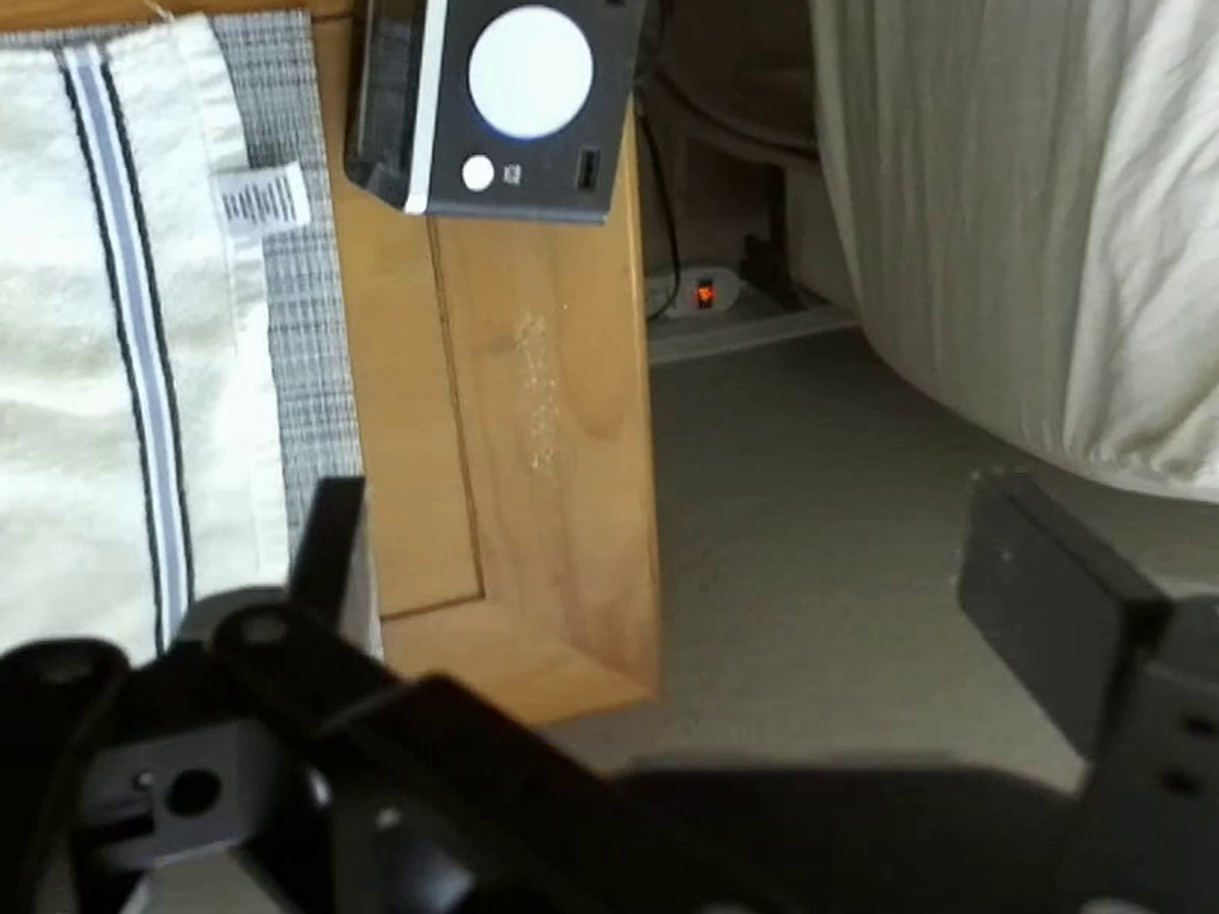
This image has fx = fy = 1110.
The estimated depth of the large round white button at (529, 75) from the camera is 342 millimeters.
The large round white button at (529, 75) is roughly 39 millimeters across.
